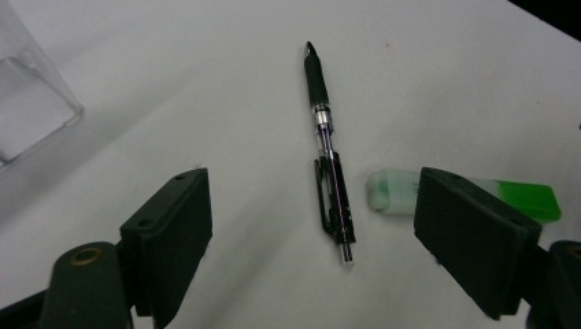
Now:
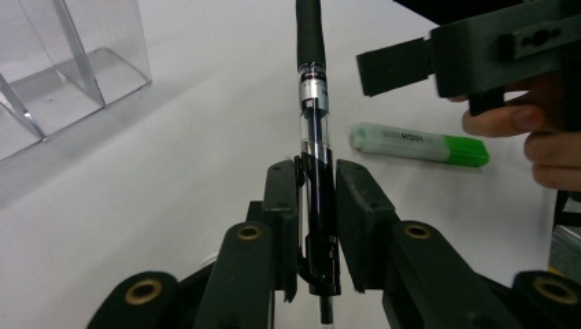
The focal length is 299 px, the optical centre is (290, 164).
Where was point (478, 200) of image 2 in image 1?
hidden
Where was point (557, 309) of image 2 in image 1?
on the gripper
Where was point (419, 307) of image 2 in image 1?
on the gripper
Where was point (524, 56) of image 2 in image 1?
moved
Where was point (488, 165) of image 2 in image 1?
[552, 214]
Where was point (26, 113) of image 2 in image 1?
out of view
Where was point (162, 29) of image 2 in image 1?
[103, 19]
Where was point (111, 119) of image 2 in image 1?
[18, 184]
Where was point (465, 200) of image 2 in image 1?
hidden
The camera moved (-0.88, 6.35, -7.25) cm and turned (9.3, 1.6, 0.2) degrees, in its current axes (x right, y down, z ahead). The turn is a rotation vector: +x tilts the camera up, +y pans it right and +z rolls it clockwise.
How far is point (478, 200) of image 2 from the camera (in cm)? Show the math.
Same point in image 1: hidden, so can't triangulate
Estimated depth ≈ 23.9 cm
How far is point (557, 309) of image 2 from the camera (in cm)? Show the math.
Same point in image 1: it moves with the camera, so can't triangulate
Estimated depth ≈ 5.2 cm
